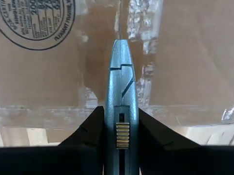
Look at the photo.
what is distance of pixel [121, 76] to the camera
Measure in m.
0.083 meters, roughly.
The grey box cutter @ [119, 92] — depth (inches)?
Roughly 3.2 inches from the viewpoint.
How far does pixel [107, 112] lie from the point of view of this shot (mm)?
Roughly 80 millimeters from the viewpoint.
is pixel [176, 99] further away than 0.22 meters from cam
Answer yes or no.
No.
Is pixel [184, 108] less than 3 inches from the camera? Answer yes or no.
No.
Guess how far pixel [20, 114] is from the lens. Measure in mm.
I'd estimate 120 millimeters.
